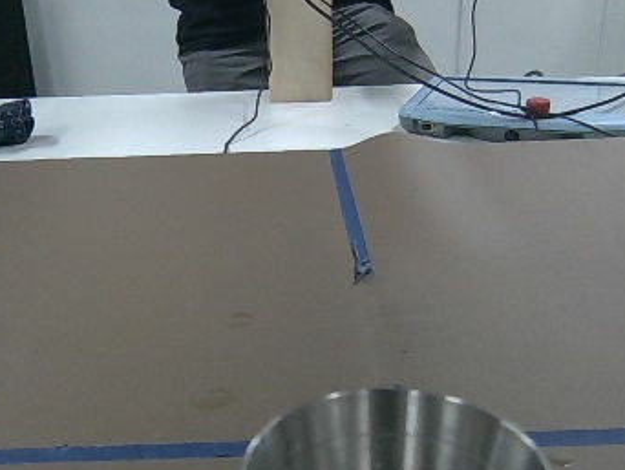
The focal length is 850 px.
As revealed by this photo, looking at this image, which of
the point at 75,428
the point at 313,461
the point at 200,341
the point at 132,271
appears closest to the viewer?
the point at 313,461

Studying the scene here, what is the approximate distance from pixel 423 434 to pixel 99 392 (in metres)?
0.246

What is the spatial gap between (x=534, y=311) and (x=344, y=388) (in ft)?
0.396

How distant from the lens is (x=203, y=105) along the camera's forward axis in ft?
4.248

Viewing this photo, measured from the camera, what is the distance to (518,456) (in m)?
0.140

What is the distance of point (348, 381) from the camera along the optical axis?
1.229 ft

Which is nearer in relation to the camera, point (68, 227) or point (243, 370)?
point (243, 370)

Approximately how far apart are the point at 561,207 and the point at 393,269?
0.494ft

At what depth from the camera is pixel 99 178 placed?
651 millimetres

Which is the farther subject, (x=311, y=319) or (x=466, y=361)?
(x=311, y=319)

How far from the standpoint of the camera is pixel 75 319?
0.433m

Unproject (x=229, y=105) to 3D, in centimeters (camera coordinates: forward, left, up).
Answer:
(129.0, 12.5, 19.3)

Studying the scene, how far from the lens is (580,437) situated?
334 millimetres

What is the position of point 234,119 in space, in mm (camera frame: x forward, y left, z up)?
(1210, 110, 161)

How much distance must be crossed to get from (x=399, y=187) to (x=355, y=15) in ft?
3.419

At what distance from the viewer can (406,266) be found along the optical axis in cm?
48.8

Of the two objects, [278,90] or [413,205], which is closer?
[413,205]

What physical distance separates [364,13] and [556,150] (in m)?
0.971

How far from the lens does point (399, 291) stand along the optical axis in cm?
45.6

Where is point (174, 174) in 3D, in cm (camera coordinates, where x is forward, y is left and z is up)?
(65.1, 10.5, 4.6)

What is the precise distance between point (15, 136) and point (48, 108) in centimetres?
21.2

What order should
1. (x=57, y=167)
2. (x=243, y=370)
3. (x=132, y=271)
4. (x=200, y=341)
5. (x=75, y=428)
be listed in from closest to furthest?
(x=75, y=428), (x=243, y=370), (x=200, y=341), (x=132, y=271), (x=57, y=167)

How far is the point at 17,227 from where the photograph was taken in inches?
21.90
